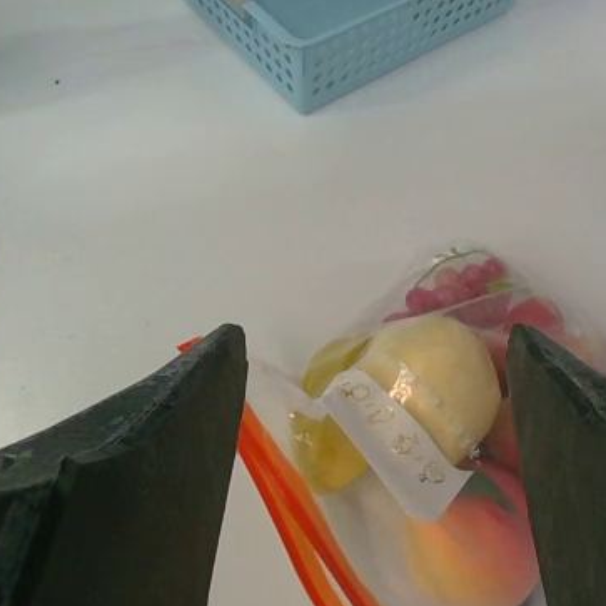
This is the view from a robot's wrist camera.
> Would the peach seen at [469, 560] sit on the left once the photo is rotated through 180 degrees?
yes
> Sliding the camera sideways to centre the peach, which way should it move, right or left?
right
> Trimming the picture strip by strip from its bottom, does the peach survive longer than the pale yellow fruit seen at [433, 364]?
no
